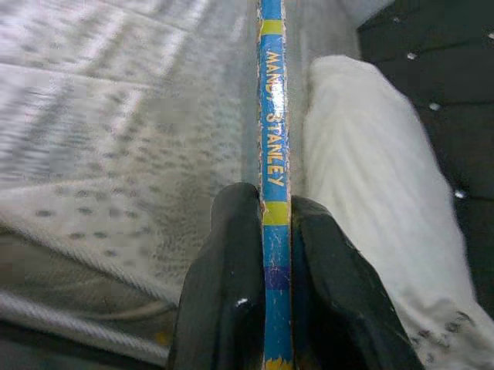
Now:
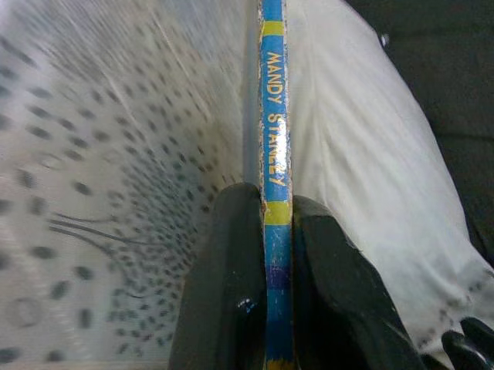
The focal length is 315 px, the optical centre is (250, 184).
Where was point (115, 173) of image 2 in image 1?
[167, 177]
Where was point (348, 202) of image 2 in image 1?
hidden
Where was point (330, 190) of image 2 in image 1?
hidden
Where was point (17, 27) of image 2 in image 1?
[138, 107]
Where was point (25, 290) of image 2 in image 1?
[119, 215]
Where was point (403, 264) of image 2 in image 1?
hidden
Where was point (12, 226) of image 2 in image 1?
[120, 189]
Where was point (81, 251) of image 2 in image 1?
[143, 208]
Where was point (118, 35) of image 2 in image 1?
[185, 108]
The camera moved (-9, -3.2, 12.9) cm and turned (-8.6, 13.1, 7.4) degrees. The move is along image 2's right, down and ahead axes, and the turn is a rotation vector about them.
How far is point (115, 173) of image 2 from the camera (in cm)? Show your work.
Same point in image 1: (167, 177)
Lens distortion: small
Without the rotation = (167, 177) rotated by (8.6, -13.1, -7.4) degrees = (78, 143)
Shift in x = 78 - 115 = -37 px
Pixels from centre = 78 - 250 = -172 px
Depth = (focal length * move right - pixels from centre * move ahead) / shift = (315 * (-9) - (-172) * 12.9) / (-37) = (-2835 - (-2218.8)) / (-37) = -616.2 / (-37) = 16.7 cm
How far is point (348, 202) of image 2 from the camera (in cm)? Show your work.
Same point in image 1: hidden, so can't triangulate
Depth ≈ 30.7 cm
